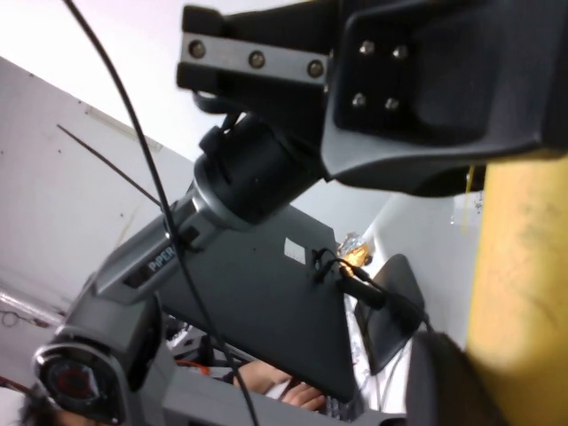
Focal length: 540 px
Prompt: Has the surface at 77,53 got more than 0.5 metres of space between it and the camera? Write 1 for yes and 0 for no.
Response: 1

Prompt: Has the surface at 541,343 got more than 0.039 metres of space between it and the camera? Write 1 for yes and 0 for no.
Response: 1

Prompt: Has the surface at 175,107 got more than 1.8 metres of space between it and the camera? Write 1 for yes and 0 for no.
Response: 0

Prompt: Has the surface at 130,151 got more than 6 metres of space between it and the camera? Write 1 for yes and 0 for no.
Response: 0

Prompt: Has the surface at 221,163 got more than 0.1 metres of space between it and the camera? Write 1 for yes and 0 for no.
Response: 1

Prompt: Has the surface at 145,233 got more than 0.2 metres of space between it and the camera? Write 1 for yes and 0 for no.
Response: 1

